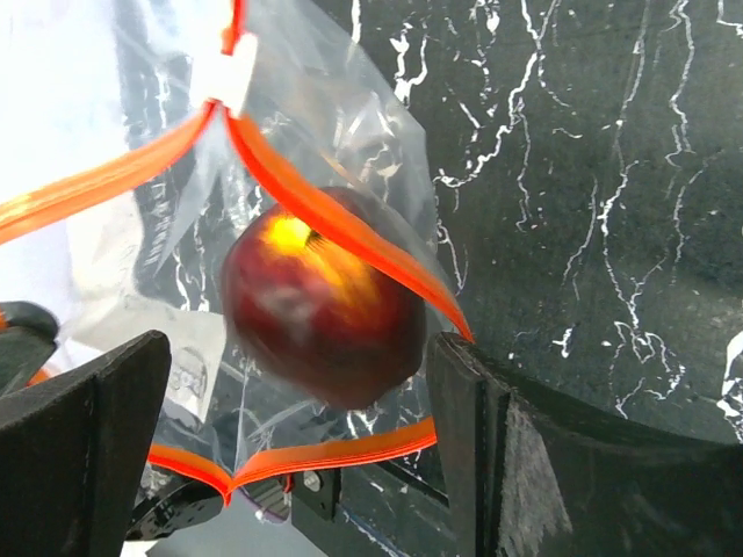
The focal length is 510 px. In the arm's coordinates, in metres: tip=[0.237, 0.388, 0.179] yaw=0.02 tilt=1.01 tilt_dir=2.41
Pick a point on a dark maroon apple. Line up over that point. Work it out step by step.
Dark maroon apple: pixel (325, 319)
Where the gripper would land: (296, 341)
Gap right in the image ≈ 0.005 m
Gap up in the image ≈ 0.007 m
Image right, in the arm's axes = (cos(yaw), sin(yaw)) = (cos(0.02), sin(0.02)) = (1.000, 0.020)
Image up, in the arm's axes = (-sin(yaw), cos(yaw)) = (-0.020, 1.000)
Move = gap right × image right + gap up × image up = 0.005 × (1.000, 0.020) + 0.007 × (-0.020, 1.000) = (0.005, 0.007) m
Target = tip + move = (0.237, 0.388) + (0.005, 0.007) = (0.242, 0.395) m
Distance to move = √(0.005² + 0.007²) = 0.009 m
Lined up before the move (within 0.02 m)? 0.009 < 0.02, so yes
